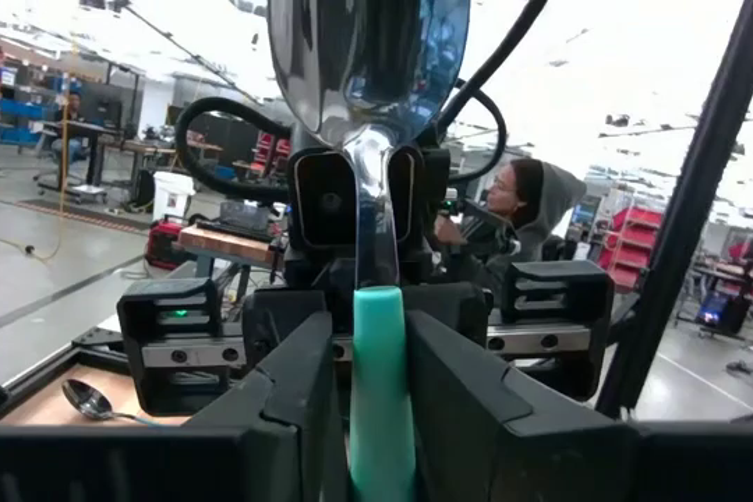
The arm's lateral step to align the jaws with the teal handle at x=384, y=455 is 0.2 centimeters to the right.
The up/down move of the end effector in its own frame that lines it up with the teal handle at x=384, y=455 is 2.0 centimeters down.
